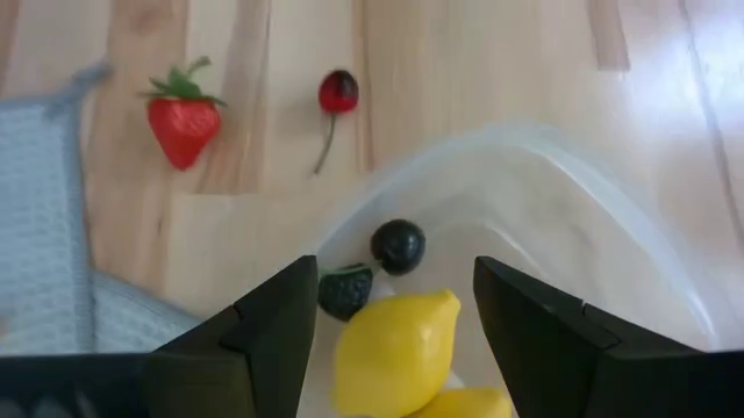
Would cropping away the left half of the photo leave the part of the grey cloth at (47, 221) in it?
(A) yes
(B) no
B
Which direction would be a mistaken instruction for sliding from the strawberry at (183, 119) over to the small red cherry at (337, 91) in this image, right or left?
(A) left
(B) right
A
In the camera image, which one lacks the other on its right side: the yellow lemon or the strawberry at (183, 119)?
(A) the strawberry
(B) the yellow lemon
B
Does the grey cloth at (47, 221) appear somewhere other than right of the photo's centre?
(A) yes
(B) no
A
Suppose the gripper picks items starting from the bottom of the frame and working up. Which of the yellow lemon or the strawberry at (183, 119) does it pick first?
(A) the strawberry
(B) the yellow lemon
B
